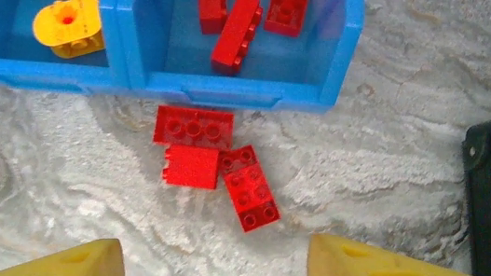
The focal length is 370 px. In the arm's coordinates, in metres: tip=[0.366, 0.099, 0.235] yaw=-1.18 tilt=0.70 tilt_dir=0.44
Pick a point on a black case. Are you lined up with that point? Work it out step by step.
Black case: at (485, 200)
Going straight down, the gripper lands at: (226, 224)
Offset right in the picture ≈ 0.193 m
Offset up in the picture ≈ 0.014 m
Picture right, in the arm's axes = (cos(yaw), sin(yaw)) = (cos(-1.18), sin(-1.18)) = (0.381, -0.925)
Picture up, in the arm's axes = (-sin(yaw), cos(yaw)) = (0.925, 0.381)
Move = offset right × picture right + offset up × picture up = 0.193 × (0.381, -0.925) + 0.014 × (0.925, 0.381) = (0.086, -0.173) m
Goal = tip + move = (0.366, 0.099) + (0.086, -0.173) = (0.452, -0.074) m
Distance to move = √(0.086² + (-0.173)²) = 0.193 m
Lined up (within 0.02 m)? 0.193 ≥ 0.02, so no
